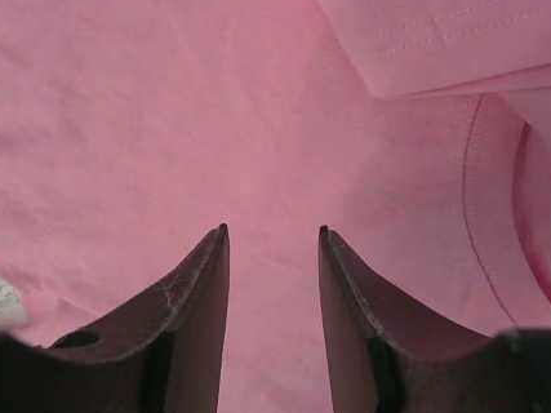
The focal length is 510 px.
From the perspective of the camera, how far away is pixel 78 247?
9.97 inches

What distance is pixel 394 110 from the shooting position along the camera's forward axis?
18.9 cm

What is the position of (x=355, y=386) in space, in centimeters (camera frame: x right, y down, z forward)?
(1.3, 2.9, 8.3)

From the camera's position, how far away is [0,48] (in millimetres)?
230

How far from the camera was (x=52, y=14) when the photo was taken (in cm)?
21.7

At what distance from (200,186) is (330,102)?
7.0cm

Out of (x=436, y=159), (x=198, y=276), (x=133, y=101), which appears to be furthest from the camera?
(x=133, y=101)

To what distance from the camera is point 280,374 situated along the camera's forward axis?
247 mm

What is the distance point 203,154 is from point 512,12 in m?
0.131

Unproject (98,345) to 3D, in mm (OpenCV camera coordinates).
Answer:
(-25, 19, 72)

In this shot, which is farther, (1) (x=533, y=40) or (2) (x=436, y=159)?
(2) (x=436, y=159)

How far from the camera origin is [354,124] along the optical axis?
0.642ft

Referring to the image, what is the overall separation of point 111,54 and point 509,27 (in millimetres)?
159

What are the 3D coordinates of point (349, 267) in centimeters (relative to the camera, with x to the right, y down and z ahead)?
(1.6, 1.3, 11.3)

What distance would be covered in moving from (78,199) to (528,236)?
199 mm

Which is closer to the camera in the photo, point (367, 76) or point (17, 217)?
point (367, 76)

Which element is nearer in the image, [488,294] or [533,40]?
[533,40]

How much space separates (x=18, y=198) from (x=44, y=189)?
17mm

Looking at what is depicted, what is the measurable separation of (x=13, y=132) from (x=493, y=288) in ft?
0.747

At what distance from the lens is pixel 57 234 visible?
0.833 feet

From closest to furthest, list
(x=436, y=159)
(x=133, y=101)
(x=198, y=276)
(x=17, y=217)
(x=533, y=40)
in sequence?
(x=198, y=276)
(x=533, y=40)
(x=436, y=159)
(x=133, y=101)
(x=17, y=217)

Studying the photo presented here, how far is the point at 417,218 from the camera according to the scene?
20.1 cm

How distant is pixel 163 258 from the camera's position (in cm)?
24.2
